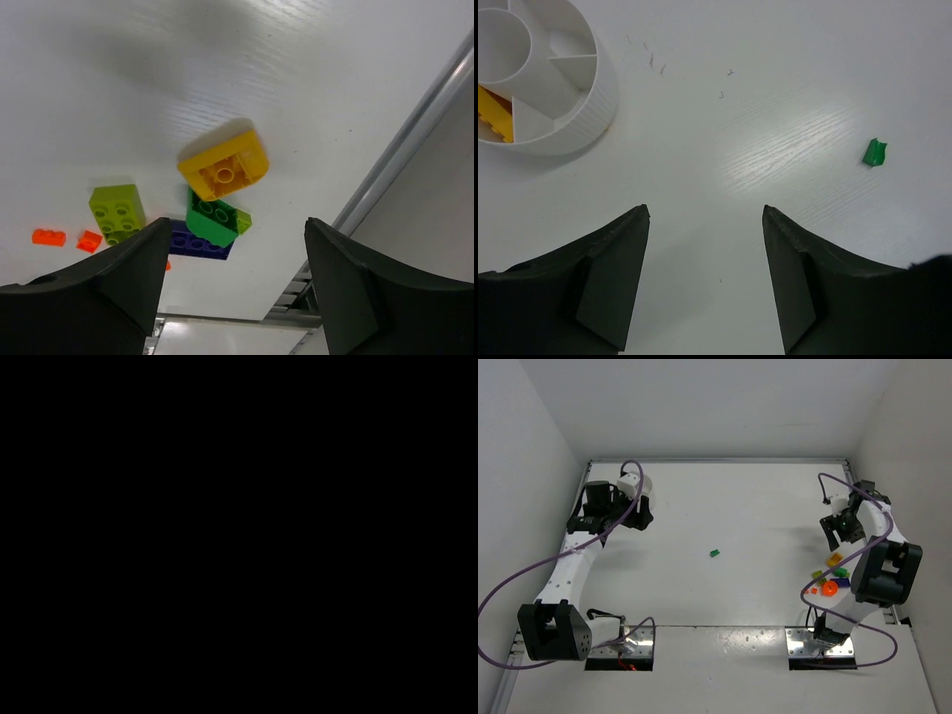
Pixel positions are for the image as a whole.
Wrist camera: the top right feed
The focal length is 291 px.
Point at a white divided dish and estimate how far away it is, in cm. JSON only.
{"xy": [567, 81], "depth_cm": 28.4}
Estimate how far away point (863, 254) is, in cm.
34.5
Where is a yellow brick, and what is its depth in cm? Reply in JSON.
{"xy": [493, 117], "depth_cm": 27.8}
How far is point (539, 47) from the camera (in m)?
0.236
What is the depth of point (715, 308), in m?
0.329
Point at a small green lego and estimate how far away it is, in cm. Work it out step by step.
Location: (876, 152)
Opposite edges: (870, 167), (881, 142)
Apparent size = √((881 − 870)² + (167 − 142)²) = 27 px
True size ≈ 3.3 cm
Depth = focal length × true size ÷ apparent size = 291 × 3.3 ÷ 27 = 35.6 cm
